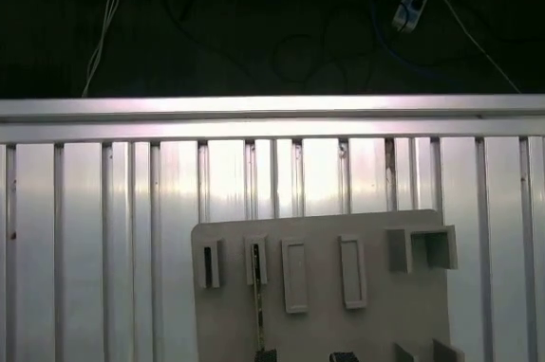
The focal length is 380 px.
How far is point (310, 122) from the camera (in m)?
0.322
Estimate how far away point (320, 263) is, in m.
0.307
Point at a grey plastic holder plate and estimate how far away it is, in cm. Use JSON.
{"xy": [353, 282], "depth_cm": 30.0}
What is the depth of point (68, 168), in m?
0.313
